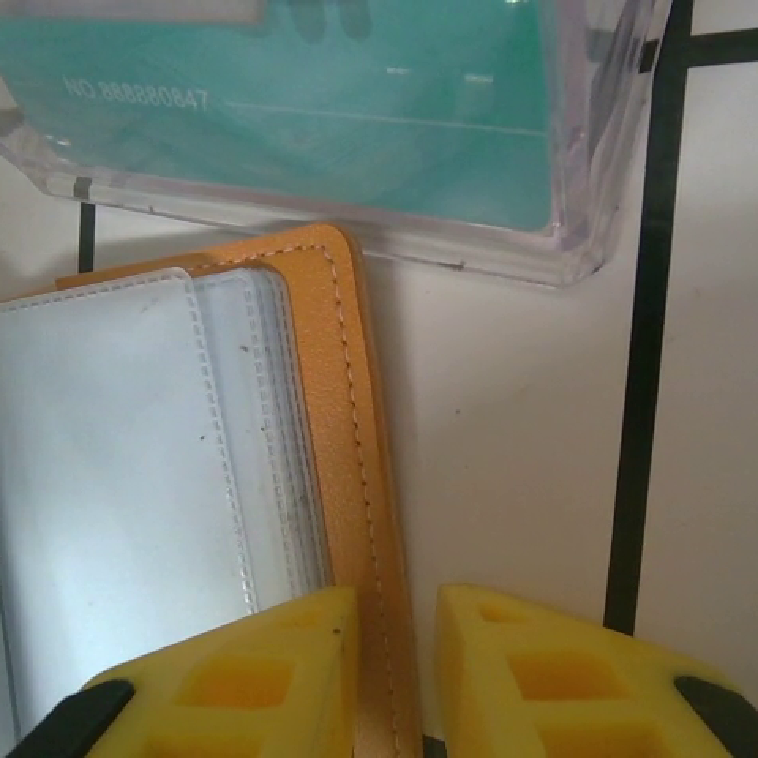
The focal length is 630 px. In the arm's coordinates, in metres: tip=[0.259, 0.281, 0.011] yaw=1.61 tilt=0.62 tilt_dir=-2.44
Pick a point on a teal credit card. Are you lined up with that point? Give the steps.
Teal credit card: pixel (406, 106)
Spot straight below the gripper: (400, 615)
Offset right in the picture ≈ 0.013 m
Offset up in the picture ≈ 0.065 m
Picture right, in the arm's axes = (cos(yaw), sin(yaw)) = (cos(1.61), sin(1.61)) = (-0.039, 0.999)
Picture up, in the arm's axes = (-sin(yaw), cos(yaw)) = (-0.999, -0.039)
Move = offset right × picture right + offset up × picture up = 0.013 × (-0.039, 0.999) + 0.065 × (-0.999, -0.039) = (-0.065, 0.010) m
New position = tip + move = (0.259, 0.281) + (-0.065, 0.010) = (0.194, 0.291) m
Length of the move = √((-0.065)² + 0.010²) = 0.066 m
Lined up (within 0.02 m)? 0.066 ≥ 0.02, so no
